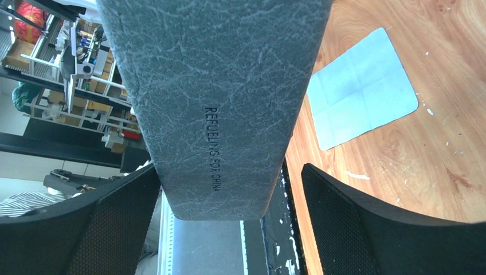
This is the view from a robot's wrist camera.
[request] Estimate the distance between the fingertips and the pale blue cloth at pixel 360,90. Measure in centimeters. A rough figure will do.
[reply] ~27 centimeters
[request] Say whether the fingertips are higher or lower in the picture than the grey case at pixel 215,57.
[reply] lower
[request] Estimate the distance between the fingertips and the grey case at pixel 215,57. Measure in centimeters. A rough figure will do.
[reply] ~9 centimeters
